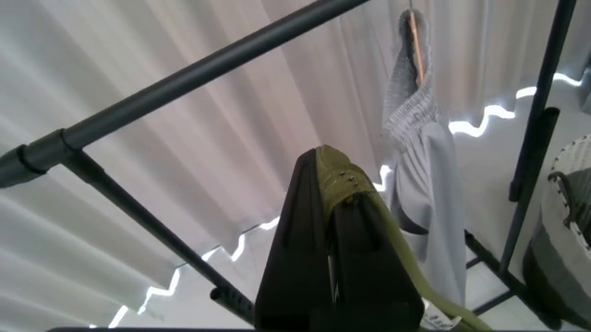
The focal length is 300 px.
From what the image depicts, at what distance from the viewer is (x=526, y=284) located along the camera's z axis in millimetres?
1012

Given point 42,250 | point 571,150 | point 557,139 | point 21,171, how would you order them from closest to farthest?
point 21,171
point 571,150
point 42,250
point 557,139

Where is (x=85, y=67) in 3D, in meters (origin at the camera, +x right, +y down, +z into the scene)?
(-0.593, -0.280, 0.846)

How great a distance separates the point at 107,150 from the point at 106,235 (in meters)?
0.432

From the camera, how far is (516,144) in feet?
4.586

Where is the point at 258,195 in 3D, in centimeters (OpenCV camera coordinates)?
(-16.3, 13.3, 137.7)

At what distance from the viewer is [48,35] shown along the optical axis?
30.60 inches

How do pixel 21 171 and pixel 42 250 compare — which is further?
pixel 42 250

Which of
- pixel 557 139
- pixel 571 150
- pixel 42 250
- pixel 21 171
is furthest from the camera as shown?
pixel 557 139

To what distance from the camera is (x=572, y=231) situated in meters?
0.672

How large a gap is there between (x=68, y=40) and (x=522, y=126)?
1.846m

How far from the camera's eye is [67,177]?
39.92 inches

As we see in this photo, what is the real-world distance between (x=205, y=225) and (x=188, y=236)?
105 mm

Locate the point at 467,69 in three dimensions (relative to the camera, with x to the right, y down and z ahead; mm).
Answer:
(783, -435, 1342)

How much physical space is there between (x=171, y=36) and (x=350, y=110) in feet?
2.360

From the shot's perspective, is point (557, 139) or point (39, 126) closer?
point (39, 126)

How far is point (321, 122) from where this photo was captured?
1.243 meters

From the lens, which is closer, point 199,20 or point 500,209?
point 199,20

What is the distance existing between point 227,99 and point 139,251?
824 millimetres

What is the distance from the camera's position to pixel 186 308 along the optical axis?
1.396 m

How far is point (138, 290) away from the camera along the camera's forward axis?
1456 millimetres

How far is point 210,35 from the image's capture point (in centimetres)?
90.7

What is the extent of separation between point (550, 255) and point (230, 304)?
2.778 feet
